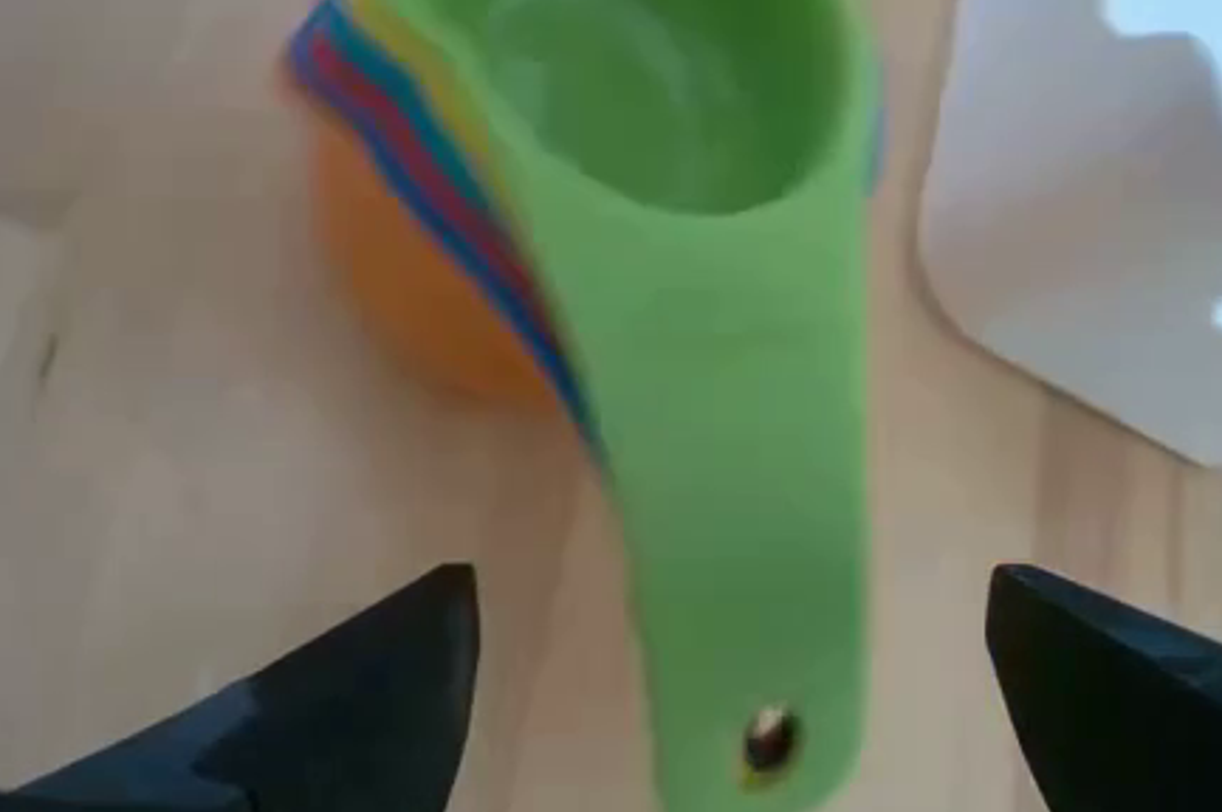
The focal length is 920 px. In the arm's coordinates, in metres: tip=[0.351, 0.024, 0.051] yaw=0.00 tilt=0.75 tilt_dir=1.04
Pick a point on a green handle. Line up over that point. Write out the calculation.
Green handle: at (726, 491)
Spot straight below the gripper: (744, 599)
Gap right in the picture ≈ -0.004 m
Gap up in the picture ≈ 0.012 m
Picture right, in the arm's axes = (cos(yaw), sin(yaw)) = (cos(0.00), sin(0.00)) = (1.000, 0.000)
Picture up, in the arm's axes = (-sin(yaw), cos(yaw)) = (0.000, 1.000)
Move = gap right × picture right + gap up × picture up = -0.004 × (1.000, 0.000) + 0.012 × (0.000, 1.000) = (-0.004, 0.012) m
Target = tip + move = (0.351, 0.024) + (-0.004, 0.012) = (0.347, 0.036) m
Length of the move = √((-0.004)² + 0.012²) = 0.013 m
Already lined up (within 0.02 m)? 0.013 < 0.02, so yes
